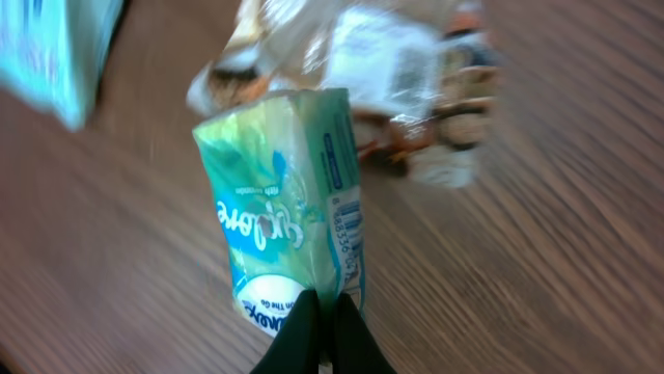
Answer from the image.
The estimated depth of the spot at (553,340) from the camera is nineteen centimetres.
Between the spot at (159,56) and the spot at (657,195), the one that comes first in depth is the spot at (657,195).
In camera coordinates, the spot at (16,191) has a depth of twenty-four centimetres.
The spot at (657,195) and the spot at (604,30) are nine centimetres apart.
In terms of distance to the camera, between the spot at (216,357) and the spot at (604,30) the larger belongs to the spot at (216,357).
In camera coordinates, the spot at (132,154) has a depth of twenty-two centimetres.
